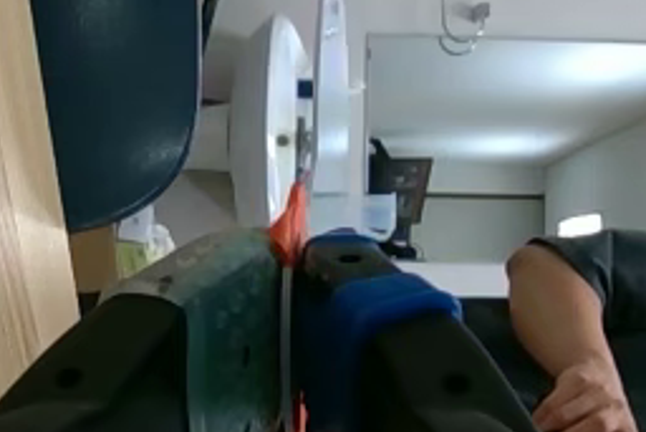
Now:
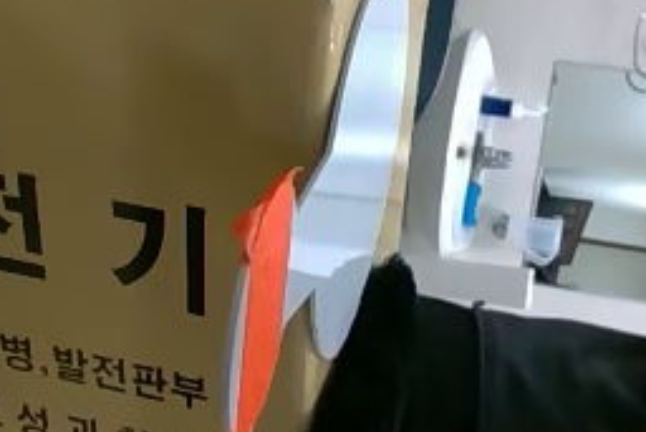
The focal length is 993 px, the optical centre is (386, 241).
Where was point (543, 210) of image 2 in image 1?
[379, 182]
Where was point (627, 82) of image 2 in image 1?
[440, 46]
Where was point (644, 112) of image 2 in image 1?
[463, 69]
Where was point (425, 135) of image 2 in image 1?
[242, 128]
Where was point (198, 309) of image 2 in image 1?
out of view
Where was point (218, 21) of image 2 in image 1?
out of view
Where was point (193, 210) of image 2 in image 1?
out of view
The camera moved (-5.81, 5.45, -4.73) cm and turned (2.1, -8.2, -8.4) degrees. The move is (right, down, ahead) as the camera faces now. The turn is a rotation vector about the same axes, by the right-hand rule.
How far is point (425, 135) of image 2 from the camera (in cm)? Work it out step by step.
Match in image 1: (242, 128)
Lens distortion: small
Corrected for the turn = (242, 128) rotated by (-2.1, 8.2, 8.4) degrees = (400, 156)
Disparity in x = 400 - 425 = -25 px
Pixels from centre = 400 - 386 = 14 px
Depth = (focal length * move right - pixels from centre * move ahead) / disparity = (993 * (-5.81) - 14 * (-4.73)) / (-25) = (-5769.33 - (-66.22)) / (-25) = -5703.11 / (-25) = 228.1 cm
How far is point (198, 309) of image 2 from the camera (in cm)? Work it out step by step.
Match in image 1: out of view, so can't triangulate
Depth ~ 16.4 cm
